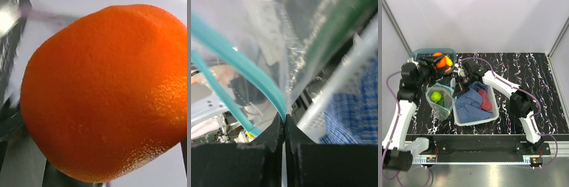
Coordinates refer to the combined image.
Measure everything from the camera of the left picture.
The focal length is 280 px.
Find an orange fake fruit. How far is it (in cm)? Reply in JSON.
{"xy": [116, 88], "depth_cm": 9.2}
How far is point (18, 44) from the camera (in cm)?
93.8
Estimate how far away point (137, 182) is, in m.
0.862
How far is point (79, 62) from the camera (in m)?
0.094
